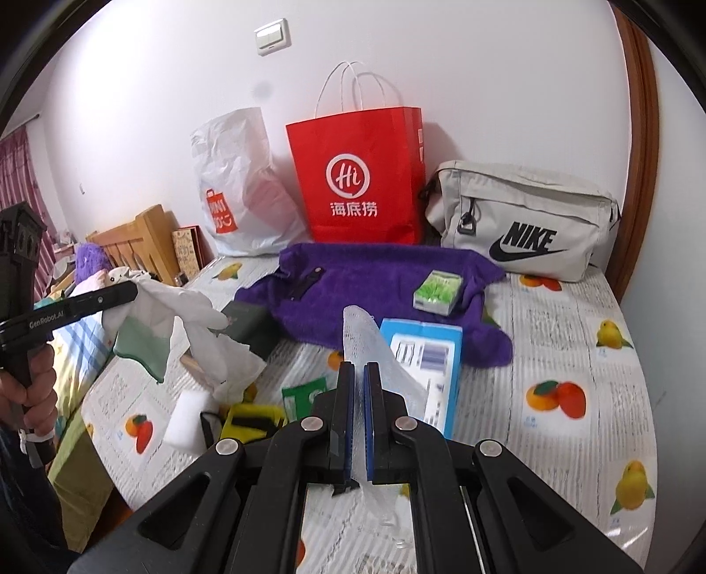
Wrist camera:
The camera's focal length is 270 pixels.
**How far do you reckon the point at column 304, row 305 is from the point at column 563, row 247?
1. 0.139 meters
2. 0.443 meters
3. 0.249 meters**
2

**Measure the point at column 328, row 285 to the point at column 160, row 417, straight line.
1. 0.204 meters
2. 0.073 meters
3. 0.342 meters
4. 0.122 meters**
3

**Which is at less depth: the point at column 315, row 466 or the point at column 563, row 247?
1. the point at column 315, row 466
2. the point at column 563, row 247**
1

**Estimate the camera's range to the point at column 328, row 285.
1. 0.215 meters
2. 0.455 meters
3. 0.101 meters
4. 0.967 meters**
2

